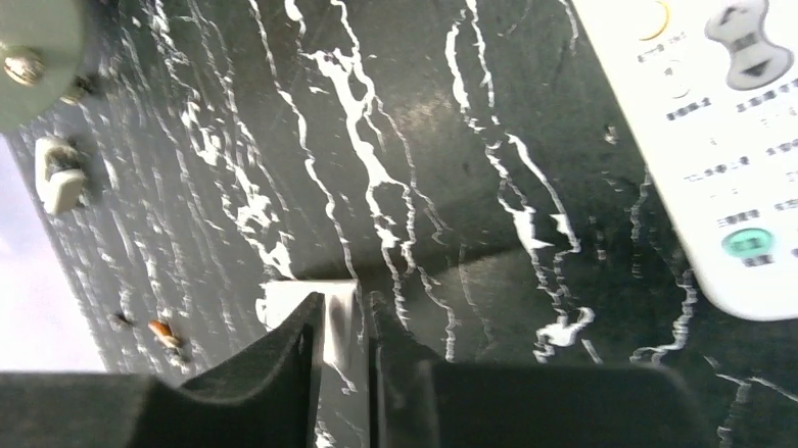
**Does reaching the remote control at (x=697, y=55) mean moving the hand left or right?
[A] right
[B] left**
[A] right

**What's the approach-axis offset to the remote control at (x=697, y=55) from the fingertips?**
0.8 cm

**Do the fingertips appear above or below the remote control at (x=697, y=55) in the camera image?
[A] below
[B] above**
[A] below

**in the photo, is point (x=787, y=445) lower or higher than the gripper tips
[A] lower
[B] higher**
[A] lower

